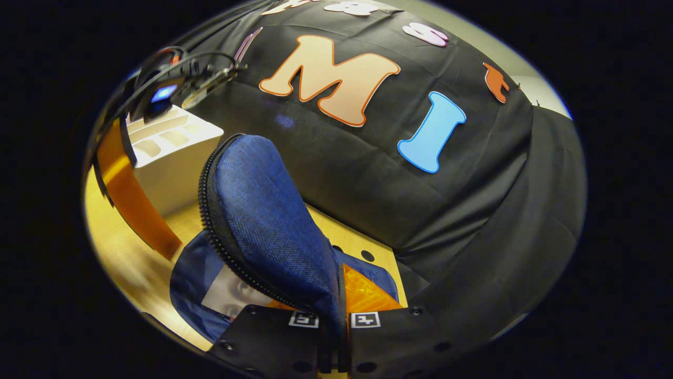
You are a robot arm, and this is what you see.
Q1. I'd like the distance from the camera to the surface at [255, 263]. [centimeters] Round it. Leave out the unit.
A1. 6

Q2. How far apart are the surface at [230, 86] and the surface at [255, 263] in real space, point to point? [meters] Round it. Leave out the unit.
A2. 0.67

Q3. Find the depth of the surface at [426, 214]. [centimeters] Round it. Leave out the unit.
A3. 50

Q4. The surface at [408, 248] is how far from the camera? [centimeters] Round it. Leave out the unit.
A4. 56

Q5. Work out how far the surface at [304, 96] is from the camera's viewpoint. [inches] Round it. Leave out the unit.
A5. 16

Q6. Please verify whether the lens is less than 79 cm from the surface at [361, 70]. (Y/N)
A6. Y

